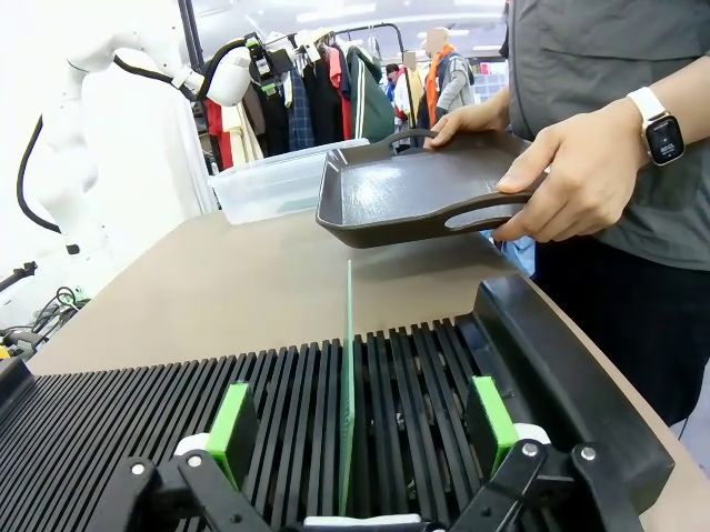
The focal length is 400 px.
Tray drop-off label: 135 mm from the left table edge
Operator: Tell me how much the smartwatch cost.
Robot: I can't tell what the smartwatch cost from a photo.
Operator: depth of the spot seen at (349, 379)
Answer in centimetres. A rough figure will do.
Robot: 23cm
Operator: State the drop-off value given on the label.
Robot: 135 mm
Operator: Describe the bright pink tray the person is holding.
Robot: The tray the person is holding is dark brown, not bright pink, and it has cut-out handles.
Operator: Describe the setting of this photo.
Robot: It looks like an indoor workspace with a tan table, a white robot arm and a rack of clothes in the background.
